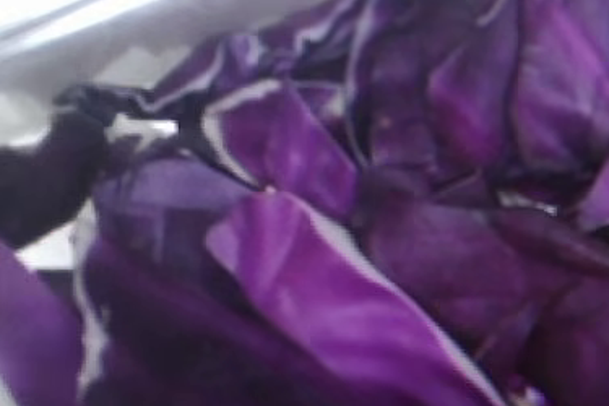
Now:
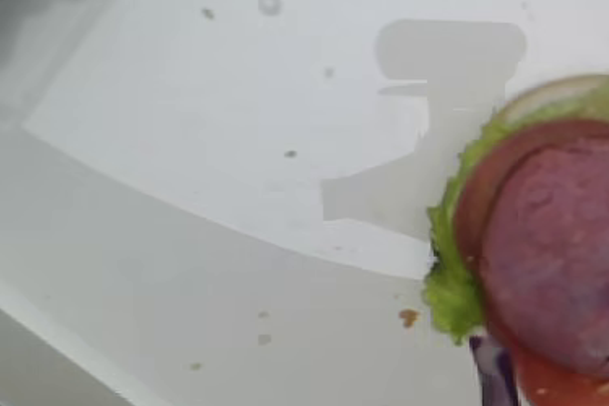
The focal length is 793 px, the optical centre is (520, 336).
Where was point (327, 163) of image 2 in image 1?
out of view
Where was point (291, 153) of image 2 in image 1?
out of view
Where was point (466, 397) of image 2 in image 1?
out of view
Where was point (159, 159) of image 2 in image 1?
out of view
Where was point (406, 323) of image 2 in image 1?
out of view
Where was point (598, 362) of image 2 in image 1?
out of view
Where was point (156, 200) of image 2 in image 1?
out of view
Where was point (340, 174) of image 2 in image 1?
out of view
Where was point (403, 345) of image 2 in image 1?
out of view
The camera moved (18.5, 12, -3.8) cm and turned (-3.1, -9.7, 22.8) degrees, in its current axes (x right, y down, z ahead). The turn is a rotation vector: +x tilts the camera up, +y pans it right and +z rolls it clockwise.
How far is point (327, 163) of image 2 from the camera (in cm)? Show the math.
Same point in image 1: out of view, so can't triangulate
Depth by eye ≈ 22.1 cm
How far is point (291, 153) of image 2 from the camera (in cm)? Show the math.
Same point in image 1: out of view, so can't triangulate
Depth by eye ≈ 22.0 cm
